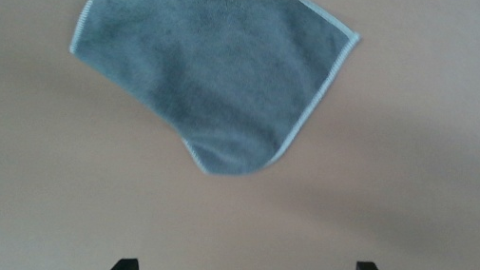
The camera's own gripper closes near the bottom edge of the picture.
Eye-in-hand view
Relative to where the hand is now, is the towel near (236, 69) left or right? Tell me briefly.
The towel near (236, 69) lies to the gripper's left.
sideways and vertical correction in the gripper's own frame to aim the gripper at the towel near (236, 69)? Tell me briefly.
The gripper should go 3 cm left and 10 cm up.
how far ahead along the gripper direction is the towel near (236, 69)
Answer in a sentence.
Measured along the approach axis, the fingertips are short of the towel near (236, 69) by 23 cm.
